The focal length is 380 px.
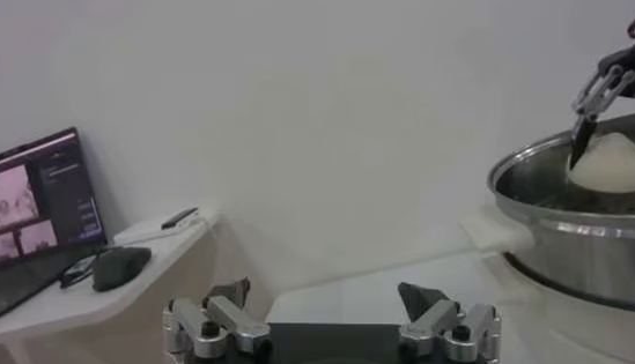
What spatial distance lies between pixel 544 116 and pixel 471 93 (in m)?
0.124

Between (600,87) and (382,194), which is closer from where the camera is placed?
(600,87)

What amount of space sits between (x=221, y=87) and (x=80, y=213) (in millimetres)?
408

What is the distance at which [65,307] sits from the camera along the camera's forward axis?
49.1 cm

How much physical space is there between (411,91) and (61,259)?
29.39 inches

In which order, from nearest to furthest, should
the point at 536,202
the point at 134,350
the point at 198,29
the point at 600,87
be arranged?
the point at 600,87, the point at 536,202, the point at 198,29, the point at 134,350

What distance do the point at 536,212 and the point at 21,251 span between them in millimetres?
992

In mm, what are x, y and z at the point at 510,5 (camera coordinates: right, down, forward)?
(302, -276, 604)

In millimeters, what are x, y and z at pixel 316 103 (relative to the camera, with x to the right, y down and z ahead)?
(-3, -141, 693)

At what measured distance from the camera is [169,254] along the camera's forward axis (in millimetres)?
590

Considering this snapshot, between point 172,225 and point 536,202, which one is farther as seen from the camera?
point 172,225

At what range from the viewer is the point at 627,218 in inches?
9.98

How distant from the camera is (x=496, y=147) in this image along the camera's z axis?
659 millimetres

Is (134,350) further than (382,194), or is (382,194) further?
(134,350)

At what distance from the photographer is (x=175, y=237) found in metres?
0.671

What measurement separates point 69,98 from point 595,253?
89.7cm

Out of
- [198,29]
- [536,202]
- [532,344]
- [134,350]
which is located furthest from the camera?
[134,350]

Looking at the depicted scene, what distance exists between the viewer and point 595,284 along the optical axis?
28.7cm

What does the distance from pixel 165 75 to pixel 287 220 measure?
36.3 cm

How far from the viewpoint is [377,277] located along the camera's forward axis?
0.712m

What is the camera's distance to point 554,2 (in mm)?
592

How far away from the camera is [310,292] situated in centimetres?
74.4

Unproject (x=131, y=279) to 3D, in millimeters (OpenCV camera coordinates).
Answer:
(-260, 135, 518)
